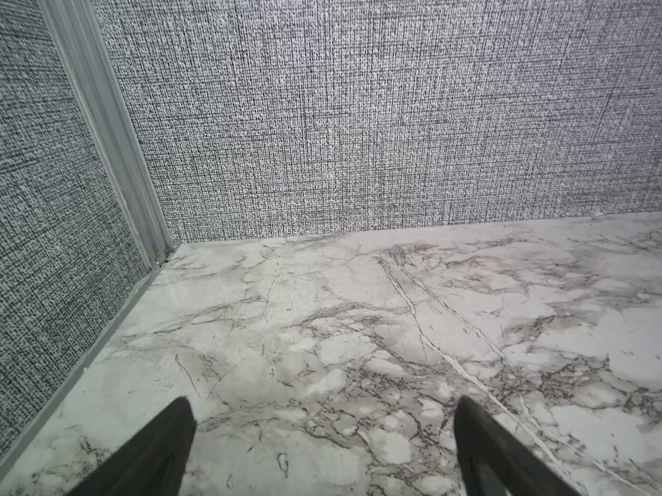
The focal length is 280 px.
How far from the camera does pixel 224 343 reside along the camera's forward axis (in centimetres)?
29.5

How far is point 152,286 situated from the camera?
0.384 meters

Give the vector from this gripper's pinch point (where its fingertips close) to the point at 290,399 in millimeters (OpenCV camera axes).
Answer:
(-31, 72, 149)

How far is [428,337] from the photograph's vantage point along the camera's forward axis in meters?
0.298

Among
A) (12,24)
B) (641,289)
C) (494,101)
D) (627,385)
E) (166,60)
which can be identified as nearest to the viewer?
(627,385)

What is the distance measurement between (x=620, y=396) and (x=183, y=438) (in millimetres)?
333

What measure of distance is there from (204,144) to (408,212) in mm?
379

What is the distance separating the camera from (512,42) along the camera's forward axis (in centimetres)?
43.5

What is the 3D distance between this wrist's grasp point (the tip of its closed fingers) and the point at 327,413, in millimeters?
158

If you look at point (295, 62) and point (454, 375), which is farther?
point (295, 62)

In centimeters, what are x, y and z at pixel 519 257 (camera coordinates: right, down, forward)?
(27.4, 1.4, 41.8)

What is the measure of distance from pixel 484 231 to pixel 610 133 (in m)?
0.276

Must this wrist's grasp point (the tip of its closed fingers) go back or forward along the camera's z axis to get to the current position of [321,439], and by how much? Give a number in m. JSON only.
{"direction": "forward", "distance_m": 0.121}

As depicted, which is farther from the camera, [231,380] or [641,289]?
[641,289]

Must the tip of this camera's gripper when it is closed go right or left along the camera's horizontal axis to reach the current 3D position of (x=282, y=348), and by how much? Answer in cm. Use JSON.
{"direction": "left", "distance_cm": 4.7}

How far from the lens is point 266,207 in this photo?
51.0 cm

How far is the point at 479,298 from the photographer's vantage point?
0.345 metres

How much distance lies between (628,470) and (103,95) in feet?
2.204

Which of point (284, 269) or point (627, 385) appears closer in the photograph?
point (627, 385)

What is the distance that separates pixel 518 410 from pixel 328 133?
41.4cm

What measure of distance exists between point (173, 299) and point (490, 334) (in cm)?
38.3

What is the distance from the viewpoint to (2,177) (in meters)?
0.275

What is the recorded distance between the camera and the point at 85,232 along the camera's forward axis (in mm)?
370

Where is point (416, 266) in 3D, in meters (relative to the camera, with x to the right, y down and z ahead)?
(0.122, 0.025, 0.405)

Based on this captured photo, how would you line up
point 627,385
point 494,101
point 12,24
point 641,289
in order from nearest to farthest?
point 627,385 → point 12,24 → point 641,289 → point 494,101

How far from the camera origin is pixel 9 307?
270 millimetres

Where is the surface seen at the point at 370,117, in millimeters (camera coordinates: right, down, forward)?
(64, -200, 463)
